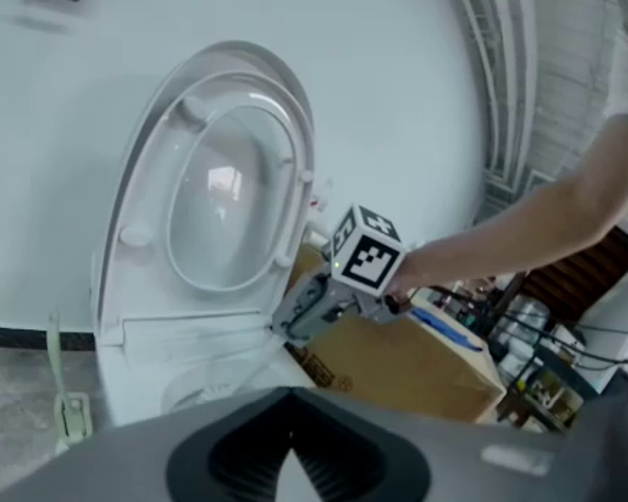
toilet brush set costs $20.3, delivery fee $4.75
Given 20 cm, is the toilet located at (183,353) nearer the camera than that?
no
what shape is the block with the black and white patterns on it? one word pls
cube
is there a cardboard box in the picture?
yes, there is
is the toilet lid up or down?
the lid is up.
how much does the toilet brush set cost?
$20.3
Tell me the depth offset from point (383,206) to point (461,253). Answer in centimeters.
around -104.3 cm
